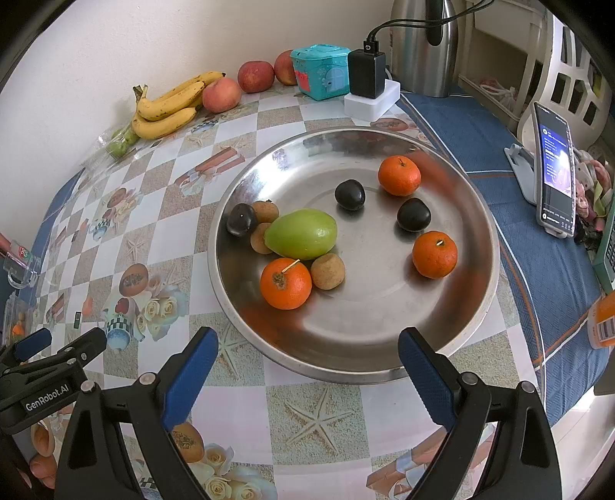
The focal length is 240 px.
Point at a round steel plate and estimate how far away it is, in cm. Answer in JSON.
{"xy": [384, 361], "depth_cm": 13.1}
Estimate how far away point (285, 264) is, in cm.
15.9
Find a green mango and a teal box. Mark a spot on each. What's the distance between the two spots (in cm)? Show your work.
Green mango: pixel (301, 233), depth ≈ 16.4 cm
Teal box: pixel (319, 71), depth ≈ 25.9 cm
Offset in the image plane ≈ 26.1 cm
Depth offset = 25.9 − 16.4 = 9.5 cm
Straight-line distance = √(offset in the image plane² + depth offset²) = √(26.1² + 9.5²) = 27.8 cm
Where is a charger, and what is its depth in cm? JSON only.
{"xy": [367, 74], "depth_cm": 21.6}
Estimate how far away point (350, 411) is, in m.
0.136
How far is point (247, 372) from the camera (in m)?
0.159
